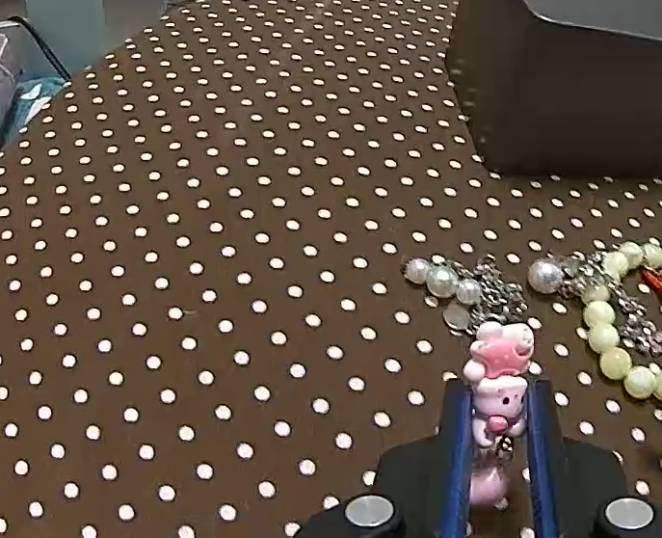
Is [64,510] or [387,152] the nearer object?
[64,510]

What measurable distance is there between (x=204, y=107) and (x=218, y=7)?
9.5cm

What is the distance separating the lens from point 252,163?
0.211 m

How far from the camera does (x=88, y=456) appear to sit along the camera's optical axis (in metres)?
0.136

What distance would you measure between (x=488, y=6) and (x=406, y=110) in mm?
55

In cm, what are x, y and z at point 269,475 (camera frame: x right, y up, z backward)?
(-1.7, -4.9, -13.7)

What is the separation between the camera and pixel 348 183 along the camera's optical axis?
20.7cm

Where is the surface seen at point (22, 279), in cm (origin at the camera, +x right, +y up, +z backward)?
(-9.8, -0.4, -16.9)

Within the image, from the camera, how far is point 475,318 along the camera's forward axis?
0.563ft

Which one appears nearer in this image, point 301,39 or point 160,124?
point 160,124

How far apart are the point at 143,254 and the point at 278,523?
0.299ft

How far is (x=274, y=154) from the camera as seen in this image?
0.702 feet

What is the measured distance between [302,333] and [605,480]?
9.9 centimetres

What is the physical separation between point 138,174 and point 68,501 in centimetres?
11.4

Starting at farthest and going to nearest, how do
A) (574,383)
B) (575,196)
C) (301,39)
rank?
(301,39) > (575,196) > (574,383)

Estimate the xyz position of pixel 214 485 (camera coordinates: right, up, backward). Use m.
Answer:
(-0.030, -0.050, -0.135)

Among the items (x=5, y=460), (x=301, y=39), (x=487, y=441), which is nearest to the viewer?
(x=487, y=441)

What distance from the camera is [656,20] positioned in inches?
10.17

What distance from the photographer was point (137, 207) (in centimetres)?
19.3

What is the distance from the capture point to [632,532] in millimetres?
66

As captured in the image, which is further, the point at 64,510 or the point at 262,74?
the point at 262,74

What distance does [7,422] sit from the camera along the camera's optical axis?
0.457 ft

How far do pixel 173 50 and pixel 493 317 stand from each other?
189mm
